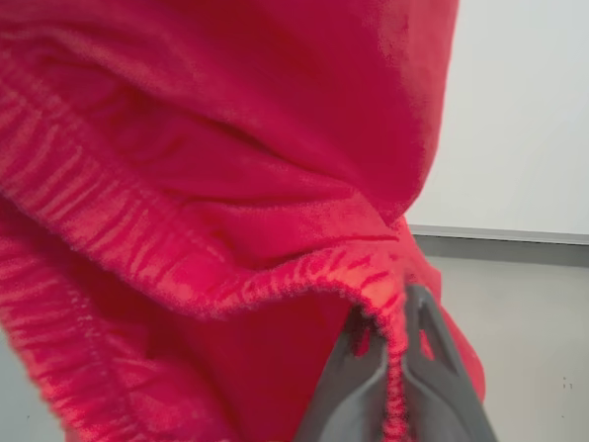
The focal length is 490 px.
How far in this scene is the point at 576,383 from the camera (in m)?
0.57

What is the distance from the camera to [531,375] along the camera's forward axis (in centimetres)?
60.0

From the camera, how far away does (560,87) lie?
0.62 meters

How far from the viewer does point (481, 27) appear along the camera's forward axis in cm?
62.2

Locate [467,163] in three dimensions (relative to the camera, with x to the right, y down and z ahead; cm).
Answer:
(26.6, -8.9, 72.5)

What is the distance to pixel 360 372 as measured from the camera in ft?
0.26

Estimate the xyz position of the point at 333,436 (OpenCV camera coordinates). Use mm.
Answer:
(5, 30, 66)

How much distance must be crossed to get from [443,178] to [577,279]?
280 mm

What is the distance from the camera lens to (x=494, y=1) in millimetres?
601

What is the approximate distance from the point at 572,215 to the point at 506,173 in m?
0.12

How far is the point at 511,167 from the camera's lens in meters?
0.70

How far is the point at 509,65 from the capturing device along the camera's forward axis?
2.073ft

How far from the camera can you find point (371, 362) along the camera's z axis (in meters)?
0.08

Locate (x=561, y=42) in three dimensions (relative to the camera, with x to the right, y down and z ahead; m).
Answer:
(0.342, -0.232, 0.592)
